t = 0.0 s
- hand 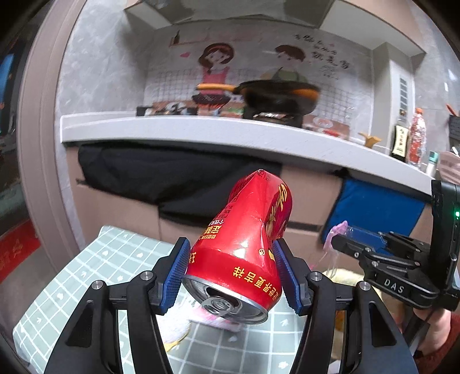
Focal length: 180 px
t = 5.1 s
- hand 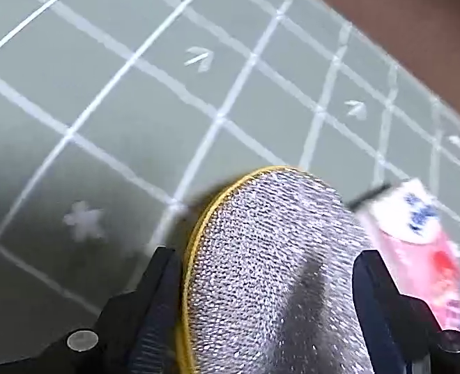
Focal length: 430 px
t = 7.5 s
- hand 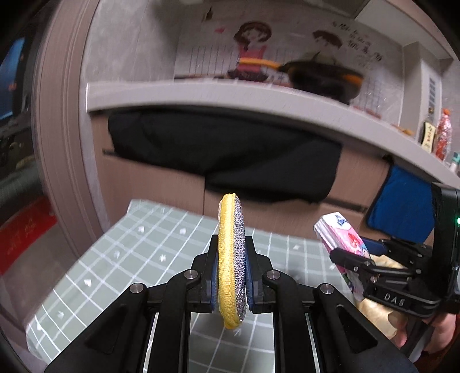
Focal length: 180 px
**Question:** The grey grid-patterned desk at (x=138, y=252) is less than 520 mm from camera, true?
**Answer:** yes

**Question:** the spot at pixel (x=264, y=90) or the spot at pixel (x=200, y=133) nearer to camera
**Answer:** spot at pixel (x=264, y=90)

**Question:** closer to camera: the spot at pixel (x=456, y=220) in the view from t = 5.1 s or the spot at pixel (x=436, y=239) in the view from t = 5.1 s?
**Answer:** spot at pixel (x=436, y=239) in the view from t = 5.1 s

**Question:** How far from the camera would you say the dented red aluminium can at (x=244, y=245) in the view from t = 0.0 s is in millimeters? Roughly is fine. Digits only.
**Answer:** 103

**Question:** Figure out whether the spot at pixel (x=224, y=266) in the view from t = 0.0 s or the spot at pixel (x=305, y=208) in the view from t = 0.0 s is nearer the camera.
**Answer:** spot at pixel (x=224, y=266) in the view from t = 0.0 s

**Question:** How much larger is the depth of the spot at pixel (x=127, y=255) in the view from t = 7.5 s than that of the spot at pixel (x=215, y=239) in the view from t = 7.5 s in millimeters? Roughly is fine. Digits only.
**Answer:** 202

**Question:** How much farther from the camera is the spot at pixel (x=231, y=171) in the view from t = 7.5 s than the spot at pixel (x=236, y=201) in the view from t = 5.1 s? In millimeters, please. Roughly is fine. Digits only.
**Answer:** 272

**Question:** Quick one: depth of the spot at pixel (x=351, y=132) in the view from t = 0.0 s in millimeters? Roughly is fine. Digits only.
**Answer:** 765

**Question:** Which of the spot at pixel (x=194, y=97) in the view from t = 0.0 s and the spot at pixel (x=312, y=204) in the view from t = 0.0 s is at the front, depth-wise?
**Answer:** spot at pixel (x=312, y=204) in the view from t = 0.0 s

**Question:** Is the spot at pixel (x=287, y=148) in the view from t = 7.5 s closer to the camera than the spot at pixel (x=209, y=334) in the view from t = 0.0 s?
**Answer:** no

